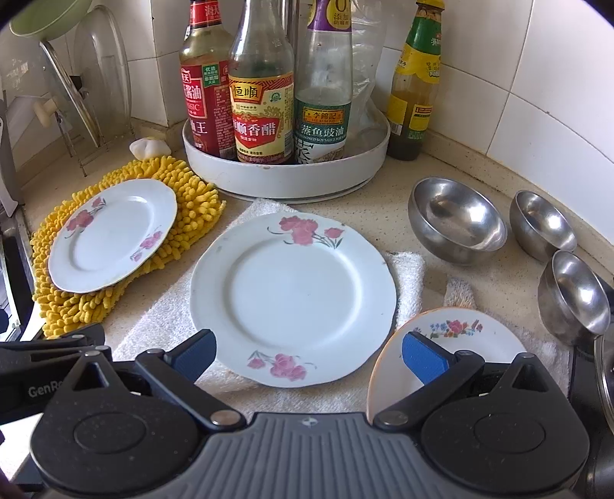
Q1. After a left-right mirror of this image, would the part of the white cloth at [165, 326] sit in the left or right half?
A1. right

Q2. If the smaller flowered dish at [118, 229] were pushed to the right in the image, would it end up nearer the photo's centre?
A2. yes

